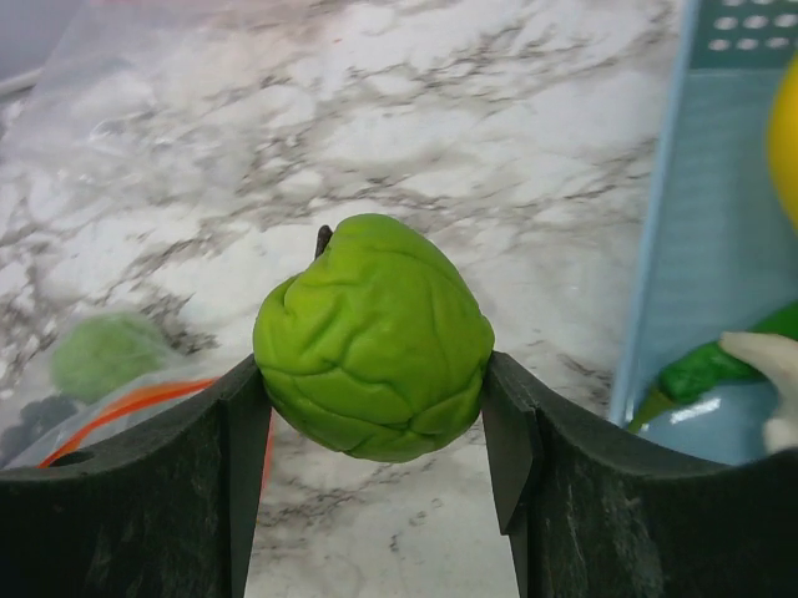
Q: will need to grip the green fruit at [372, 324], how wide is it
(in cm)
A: 6.3
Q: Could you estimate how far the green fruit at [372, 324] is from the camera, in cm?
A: 11.7
